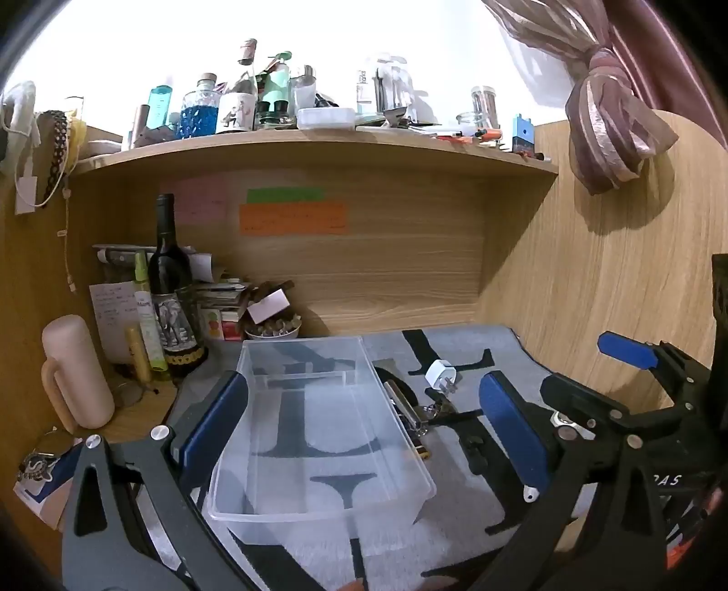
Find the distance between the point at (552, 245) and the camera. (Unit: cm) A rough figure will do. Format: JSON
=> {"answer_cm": 40}
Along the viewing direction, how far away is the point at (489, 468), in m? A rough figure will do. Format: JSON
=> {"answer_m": 0.24}
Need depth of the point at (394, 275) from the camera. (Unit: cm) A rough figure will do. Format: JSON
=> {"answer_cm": 58}
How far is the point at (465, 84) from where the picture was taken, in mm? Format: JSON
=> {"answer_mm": 492}
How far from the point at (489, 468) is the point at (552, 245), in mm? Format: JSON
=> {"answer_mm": 367}
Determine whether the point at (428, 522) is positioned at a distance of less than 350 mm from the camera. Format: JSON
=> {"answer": true}
